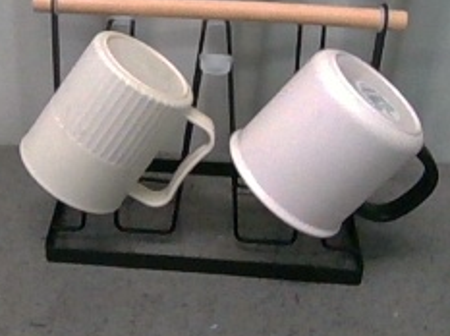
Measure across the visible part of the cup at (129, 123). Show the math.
Actual size: about 11.2 cm
Endpoints: (70, 203), (173, 66)
Size in pixels = sqrt((173 - 70)^2 + (203 - 66)^2) = 171 px
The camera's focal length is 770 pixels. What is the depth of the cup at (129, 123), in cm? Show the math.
Distance from the camera = focal length * actual size / size in pixels = 770 * 11.2 / 171 = 50.4 cm
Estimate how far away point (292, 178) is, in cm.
47.2
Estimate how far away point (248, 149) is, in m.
0.49
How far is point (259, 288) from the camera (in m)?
0.53
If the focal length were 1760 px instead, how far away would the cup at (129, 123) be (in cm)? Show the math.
Distance from the camera = focal length * actual size / size in pixels = 1760 * 11.2 / 171 = 115.3 cm
